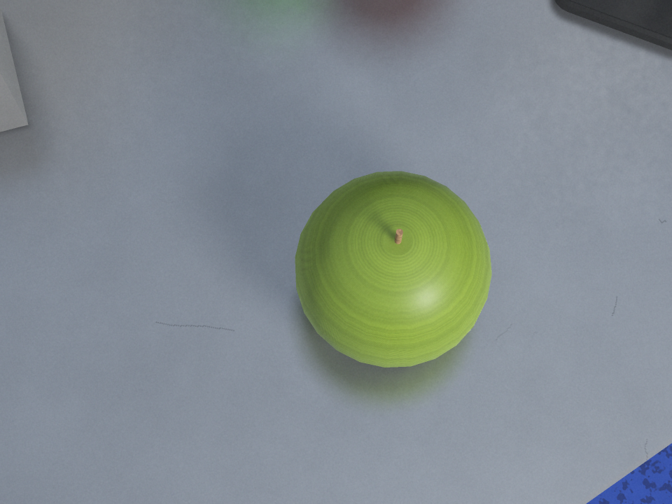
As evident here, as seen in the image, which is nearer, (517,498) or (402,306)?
(402,306)

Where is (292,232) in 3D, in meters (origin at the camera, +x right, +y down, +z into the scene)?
(-0.018, -0.009, 0.540)

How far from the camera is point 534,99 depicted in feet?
1.84

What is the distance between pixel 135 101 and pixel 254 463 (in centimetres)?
16.8

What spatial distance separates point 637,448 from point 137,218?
0.23 meters

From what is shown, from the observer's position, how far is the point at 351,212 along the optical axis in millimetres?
472

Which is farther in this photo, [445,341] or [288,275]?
[288,275]

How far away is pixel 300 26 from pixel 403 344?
17.3cm

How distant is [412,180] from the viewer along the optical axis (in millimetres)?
483

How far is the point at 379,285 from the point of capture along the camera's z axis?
0.46m

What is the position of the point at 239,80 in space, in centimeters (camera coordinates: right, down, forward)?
(-4.3, -7.6, 56.1)

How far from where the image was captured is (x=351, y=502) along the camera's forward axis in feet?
1.66

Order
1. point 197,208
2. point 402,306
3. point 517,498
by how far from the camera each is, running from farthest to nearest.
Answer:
1. point 197,208
2. point 517,498
3. point 402,306

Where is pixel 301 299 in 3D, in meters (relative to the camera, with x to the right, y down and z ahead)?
(-0.013, 0.018, 0.489)

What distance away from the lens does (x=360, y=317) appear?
0.47 meters

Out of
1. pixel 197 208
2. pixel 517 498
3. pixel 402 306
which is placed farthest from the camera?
pixel 197 208

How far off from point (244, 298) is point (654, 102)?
0.20m

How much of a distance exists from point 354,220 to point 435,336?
0.05 metres

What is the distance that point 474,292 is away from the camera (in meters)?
0.48

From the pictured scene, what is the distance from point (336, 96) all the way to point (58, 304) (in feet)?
0.49

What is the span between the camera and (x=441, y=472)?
50.9 cm

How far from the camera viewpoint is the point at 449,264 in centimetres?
46.6
